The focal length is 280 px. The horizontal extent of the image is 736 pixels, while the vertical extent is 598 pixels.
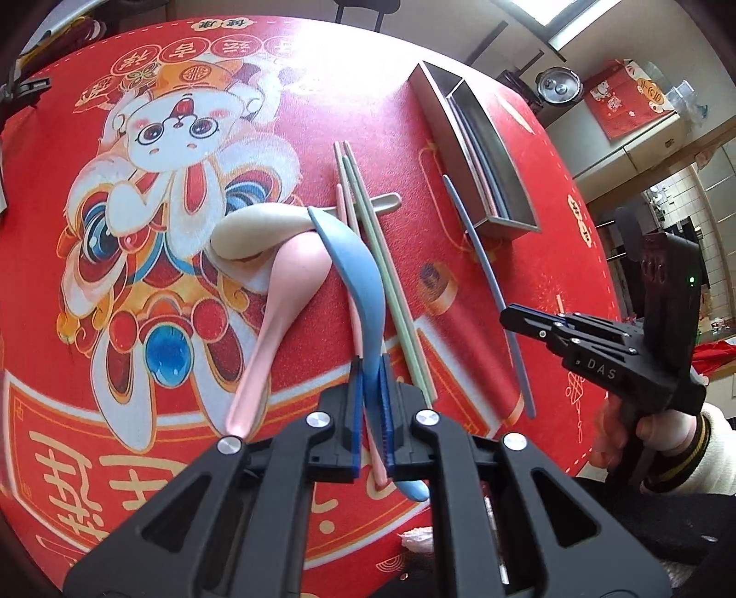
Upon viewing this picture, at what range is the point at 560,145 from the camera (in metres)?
1.354

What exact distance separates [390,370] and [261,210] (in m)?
0.137

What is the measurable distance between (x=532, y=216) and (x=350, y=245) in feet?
0.875

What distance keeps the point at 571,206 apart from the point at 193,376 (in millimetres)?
629

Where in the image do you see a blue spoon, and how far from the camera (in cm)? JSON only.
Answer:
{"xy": [353, 272], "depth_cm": 10.0}

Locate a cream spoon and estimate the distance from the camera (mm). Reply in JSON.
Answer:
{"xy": [261, 228], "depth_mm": 176}

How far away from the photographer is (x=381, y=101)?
0.286 meters

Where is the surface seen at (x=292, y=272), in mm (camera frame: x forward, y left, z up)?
(174, 47, 15)

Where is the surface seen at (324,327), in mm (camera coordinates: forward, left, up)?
(190, 30, -22)

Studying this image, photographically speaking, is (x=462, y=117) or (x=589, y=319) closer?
(x=589, y=319)

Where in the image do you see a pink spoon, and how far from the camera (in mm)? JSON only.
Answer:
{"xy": [284, 313], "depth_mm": 170}

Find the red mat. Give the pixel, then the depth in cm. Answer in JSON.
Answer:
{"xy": [460, 350], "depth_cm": 23.0}

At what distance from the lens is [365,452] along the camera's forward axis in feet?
0.578

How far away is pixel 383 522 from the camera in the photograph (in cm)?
16.3

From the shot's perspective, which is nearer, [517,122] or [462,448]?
[462,448]

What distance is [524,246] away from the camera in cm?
31.2

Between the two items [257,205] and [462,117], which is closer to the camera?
[257,205]

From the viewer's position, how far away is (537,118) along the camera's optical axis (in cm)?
145.5

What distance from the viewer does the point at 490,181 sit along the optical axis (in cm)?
31.5

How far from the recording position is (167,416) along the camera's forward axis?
0.132 m

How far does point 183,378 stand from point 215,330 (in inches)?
1.51
